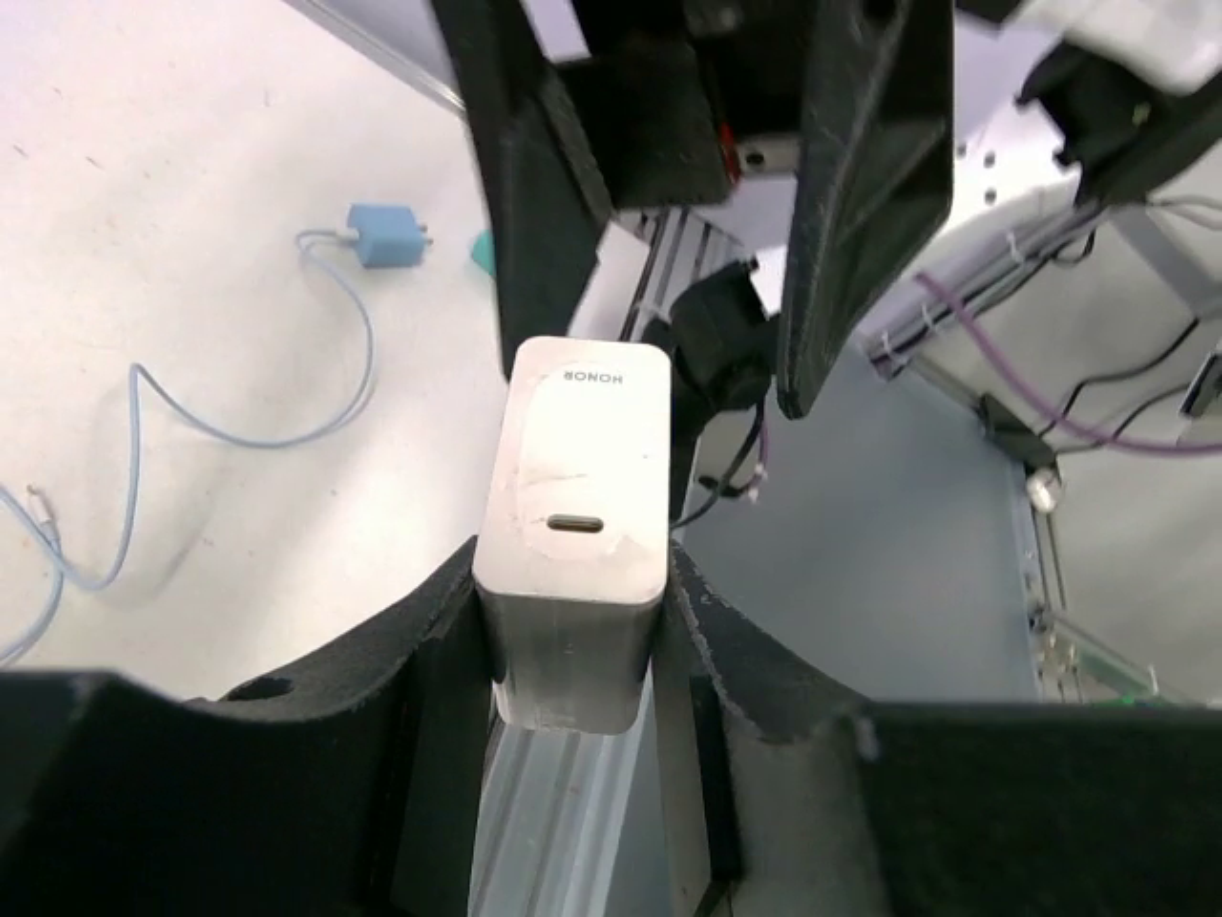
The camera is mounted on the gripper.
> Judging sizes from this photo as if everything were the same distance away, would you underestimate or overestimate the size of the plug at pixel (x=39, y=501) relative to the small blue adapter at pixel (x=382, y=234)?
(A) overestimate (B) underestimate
(A) overestimate
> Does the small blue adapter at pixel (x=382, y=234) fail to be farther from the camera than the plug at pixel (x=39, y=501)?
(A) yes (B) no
(B) no
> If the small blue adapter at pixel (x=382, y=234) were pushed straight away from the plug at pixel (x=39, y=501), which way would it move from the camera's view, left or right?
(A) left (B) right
(B) right
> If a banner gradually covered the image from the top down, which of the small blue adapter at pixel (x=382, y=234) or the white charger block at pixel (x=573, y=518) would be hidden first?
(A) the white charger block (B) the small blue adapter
(B) the small blue adapter
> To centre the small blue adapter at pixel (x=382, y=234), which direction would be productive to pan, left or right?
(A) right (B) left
(B) left
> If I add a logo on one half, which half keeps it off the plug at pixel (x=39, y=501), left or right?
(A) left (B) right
(B) right
